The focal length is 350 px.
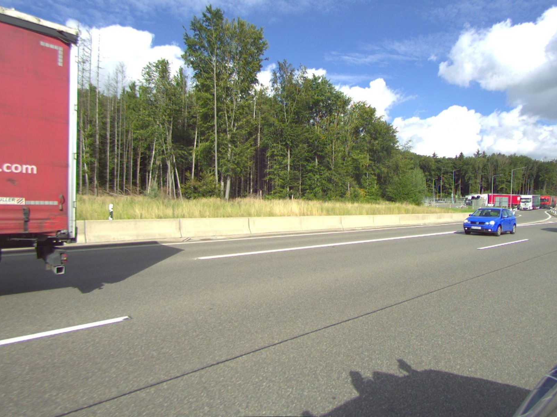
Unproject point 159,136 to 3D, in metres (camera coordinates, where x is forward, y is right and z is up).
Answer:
(51.68, -17.86, 10.43)

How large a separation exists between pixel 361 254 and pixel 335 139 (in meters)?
62.8

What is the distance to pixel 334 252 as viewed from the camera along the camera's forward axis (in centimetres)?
1057

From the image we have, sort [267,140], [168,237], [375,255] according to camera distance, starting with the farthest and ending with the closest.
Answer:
1. [267,140]
2. [168,237]
3. [375,255]

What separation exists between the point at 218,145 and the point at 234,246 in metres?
40.5

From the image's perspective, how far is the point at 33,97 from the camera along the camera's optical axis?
4752 millimetres

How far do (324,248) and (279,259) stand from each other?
2552 mm

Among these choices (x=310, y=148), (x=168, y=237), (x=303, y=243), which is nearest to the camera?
(x=303, y=243)

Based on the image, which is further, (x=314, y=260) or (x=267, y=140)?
(x=267, y=140)

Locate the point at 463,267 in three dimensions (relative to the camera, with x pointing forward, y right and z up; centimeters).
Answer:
(819, 437, -135)

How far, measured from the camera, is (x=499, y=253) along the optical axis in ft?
34.3

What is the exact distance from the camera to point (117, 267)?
7947 millimetres

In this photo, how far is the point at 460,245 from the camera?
41.7 feet

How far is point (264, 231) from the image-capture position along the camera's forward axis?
1703 centimetres

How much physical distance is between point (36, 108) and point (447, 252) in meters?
10.8

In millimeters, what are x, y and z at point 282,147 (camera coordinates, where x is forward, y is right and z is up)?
(57060, 678, 9706)

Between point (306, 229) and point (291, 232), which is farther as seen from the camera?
point (306, 229)

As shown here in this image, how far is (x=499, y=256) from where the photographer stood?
9.95 meters

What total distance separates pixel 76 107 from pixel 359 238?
40.2ft

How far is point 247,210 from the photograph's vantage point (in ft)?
77.1

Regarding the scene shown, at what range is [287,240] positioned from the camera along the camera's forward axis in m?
14.1

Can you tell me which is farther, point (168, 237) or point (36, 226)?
point (168, 237)

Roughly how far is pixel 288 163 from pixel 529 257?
49112 millimetres
